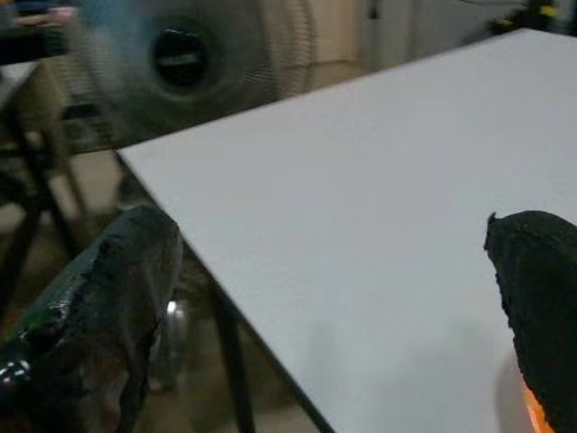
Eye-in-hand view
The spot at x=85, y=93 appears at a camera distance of 847 millimeters.
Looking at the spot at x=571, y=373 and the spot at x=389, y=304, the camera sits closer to the spot at x=571, y=373.
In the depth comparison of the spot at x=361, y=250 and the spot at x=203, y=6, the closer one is the spot at x=361, y=250.
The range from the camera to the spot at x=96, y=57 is 795 millimeters.
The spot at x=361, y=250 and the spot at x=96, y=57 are 666 millimeters apart.
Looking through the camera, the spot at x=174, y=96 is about 808 millimeters away.
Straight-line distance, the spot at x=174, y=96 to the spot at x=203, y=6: 155 millimeters.
